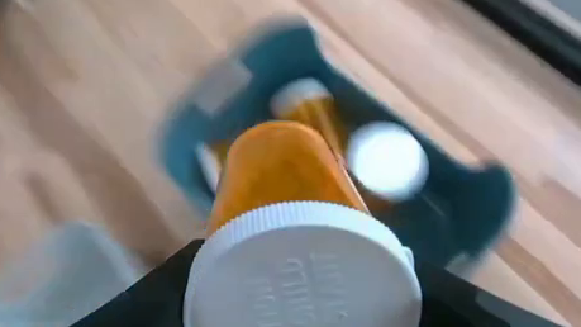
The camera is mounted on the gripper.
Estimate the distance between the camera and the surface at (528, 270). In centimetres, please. 30
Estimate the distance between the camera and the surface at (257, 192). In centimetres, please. 10
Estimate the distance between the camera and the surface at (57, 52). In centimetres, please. 42
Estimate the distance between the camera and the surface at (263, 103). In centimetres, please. 33
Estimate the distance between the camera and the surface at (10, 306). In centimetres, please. 27
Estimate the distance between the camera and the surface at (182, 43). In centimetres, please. 40
